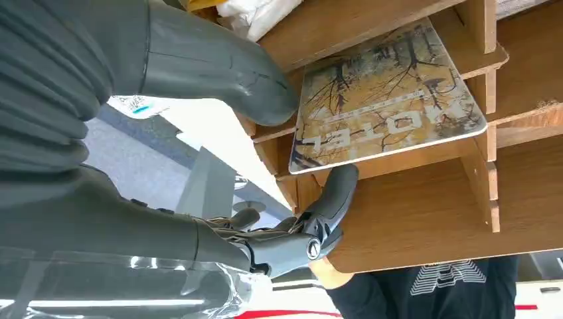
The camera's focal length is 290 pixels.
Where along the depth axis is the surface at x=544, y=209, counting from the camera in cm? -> 17.1cm
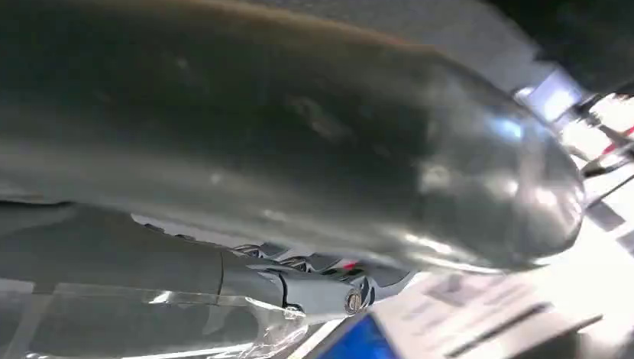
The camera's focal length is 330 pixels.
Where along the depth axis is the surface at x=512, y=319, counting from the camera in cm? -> 431.3cm
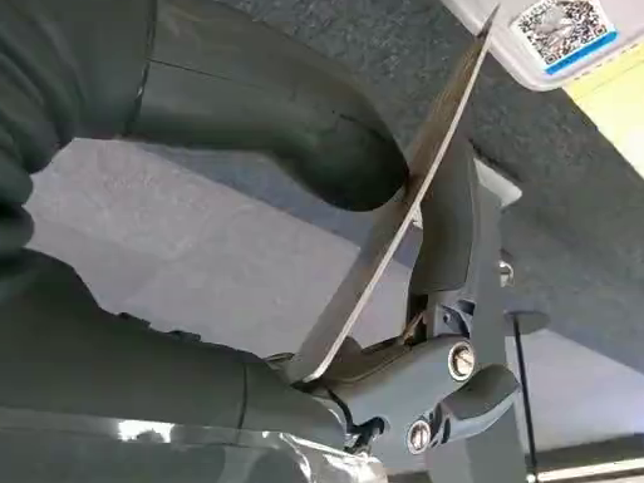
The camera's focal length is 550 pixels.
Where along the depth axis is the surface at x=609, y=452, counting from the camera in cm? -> 438.8cm
